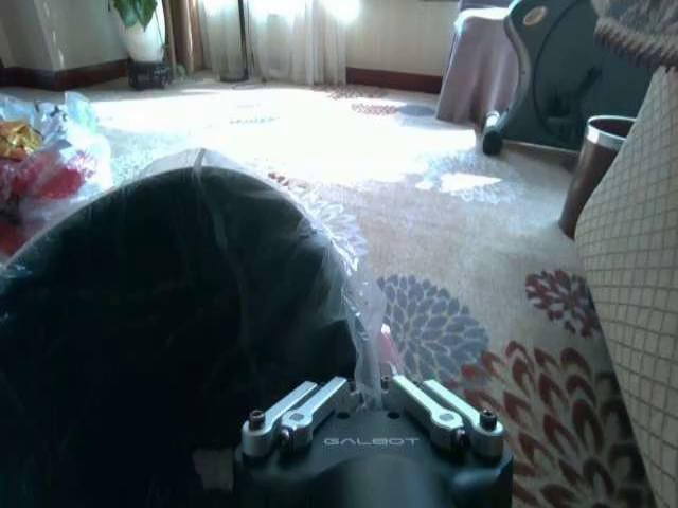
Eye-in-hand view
How far off is the spot at pixel (547, 223) from whoever took this picture?
The camera is 113.7 cm from the spot at pixel (547, 223).
Between the spot at pixel (159, 305) and the spot at pixel (541, 464), how far is it?
Close to 60.9 cm.
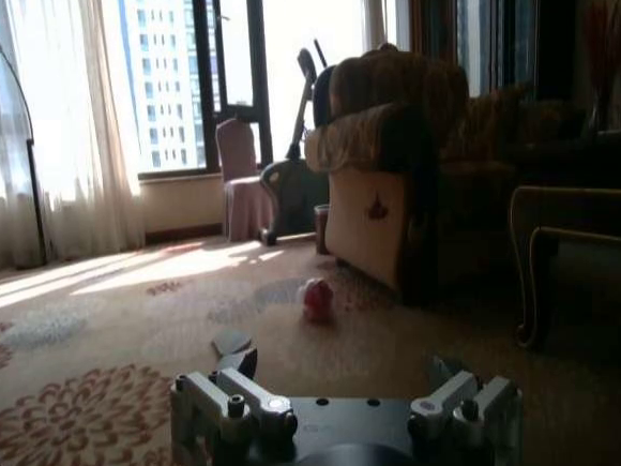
How far off is the spot at pixel (199, 26) from whoever took this picture?
The camera is 369.6 cm from the spot at pixel (199, 26).
Between the spot at pixel (400, 264) and the spot at pixel (40, 34), how far is it?
Close to 342.5 cm.
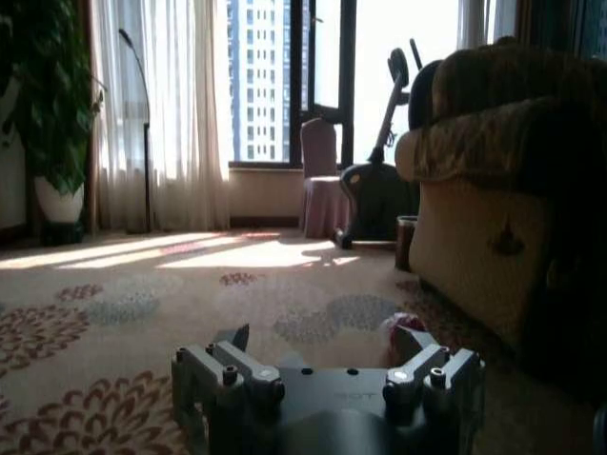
How far off is the spot at pixel (110, 284) from whoever took this picture?
The camera is 172.3 cm from the spot at pixel (110, 284).
Between the spot at pixel (361, 91) and the spot at pixel (37, 111), how far is it?
Close to 298.0 cm.
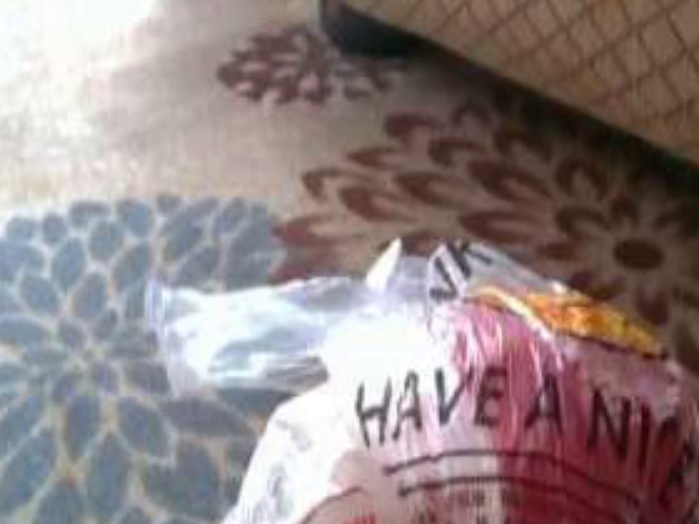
How far off is the spot at pixel (675, 283) from whoever took this picture?
The camera is 56.7 cm from the spot at pixel (675, 283).
Between the spot at pixel (575, 121) and the spot at pixel (567, 68), how far is it?
Close to 14.5 cm.
